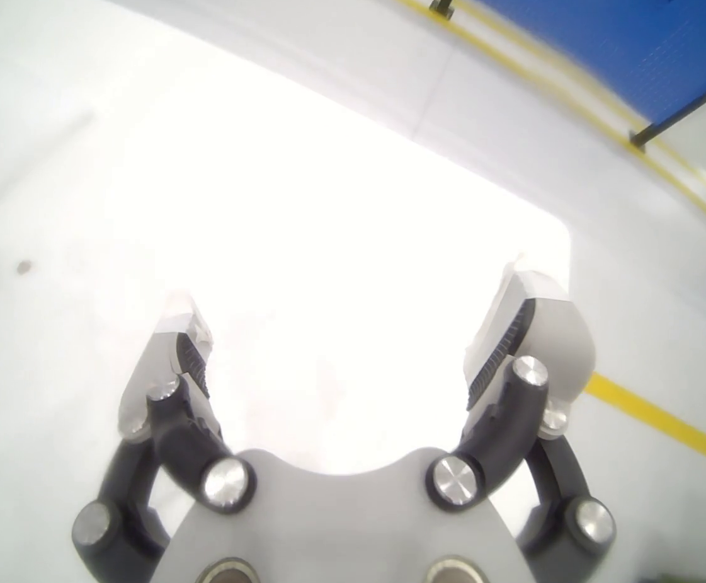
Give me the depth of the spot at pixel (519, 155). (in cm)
140.4 centimetres
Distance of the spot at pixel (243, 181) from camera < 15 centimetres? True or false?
false
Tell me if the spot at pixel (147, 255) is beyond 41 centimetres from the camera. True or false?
false
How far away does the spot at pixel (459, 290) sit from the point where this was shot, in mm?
367 millimetres
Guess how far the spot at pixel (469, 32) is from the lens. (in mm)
1554 millimetres
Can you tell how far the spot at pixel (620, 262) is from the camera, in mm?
1418 millimetres
